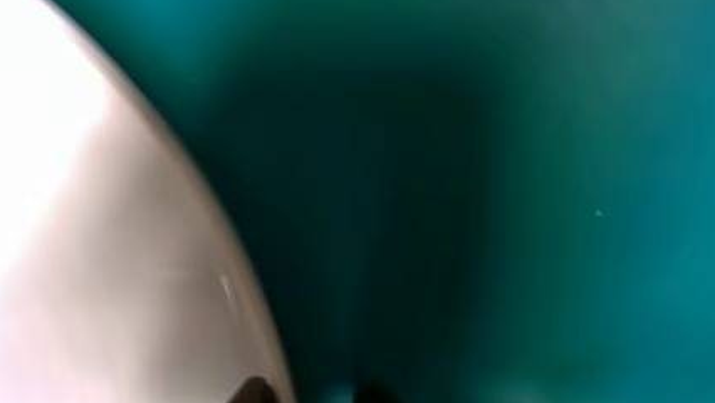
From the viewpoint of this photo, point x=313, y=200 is 9.5 centimetres away.
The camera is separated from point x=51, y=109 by 9.3 centimetres.
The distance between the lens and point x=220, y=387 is 10.1 centimetres.
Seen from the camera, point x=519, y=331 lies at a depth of 9.5 centimetres.
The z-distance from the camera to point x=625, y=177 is 8.9 centimetres.
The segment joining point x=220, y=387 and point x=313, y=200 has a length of 4.0 centimetres.
